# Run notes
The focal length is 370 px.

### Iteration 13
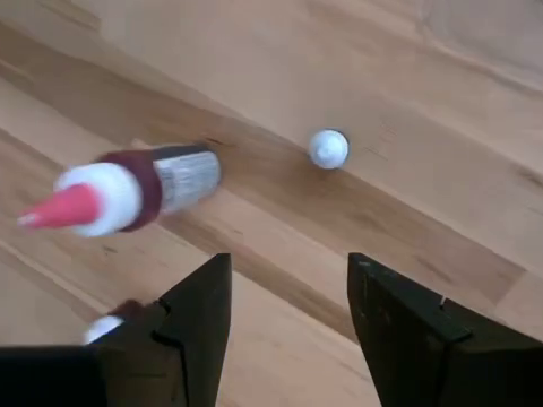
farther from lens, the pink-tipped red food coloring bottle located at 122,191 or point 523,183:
point 523,183
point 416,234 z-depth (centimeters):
20.3
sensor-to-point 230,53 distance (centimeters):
20.7

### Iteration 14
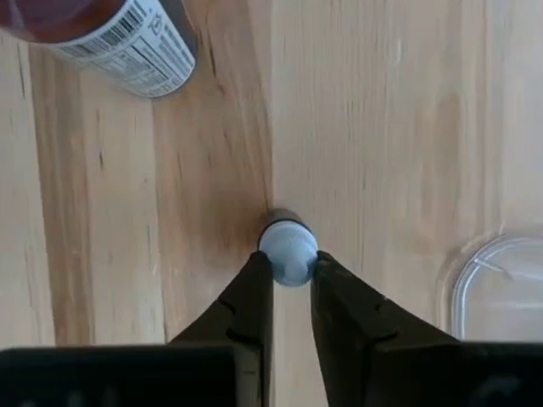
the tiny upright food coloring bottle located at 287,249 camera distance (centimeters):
10.0
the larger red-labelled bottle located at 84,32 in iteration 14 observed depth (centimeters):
6.6

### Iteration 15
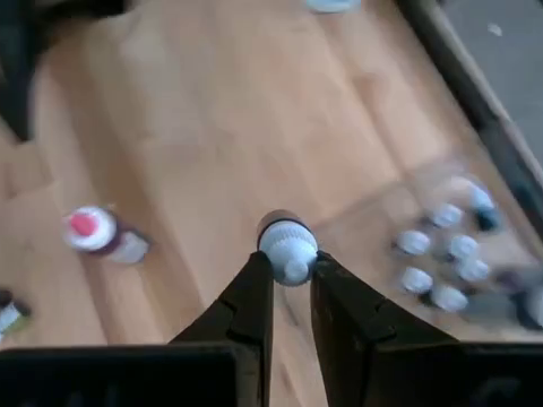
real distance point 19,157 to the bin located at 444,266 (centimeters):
41.2
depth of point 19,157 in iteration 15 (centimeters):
34.4
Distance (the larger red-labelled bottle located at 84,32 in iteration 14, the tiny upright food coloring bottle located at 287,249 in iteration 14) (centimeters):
6.8
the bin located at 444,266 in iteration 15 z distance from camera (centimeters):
33.1
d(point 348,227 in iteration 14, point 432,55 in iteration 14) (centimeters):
7.0
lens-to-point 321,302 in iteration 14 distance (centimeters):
8.4
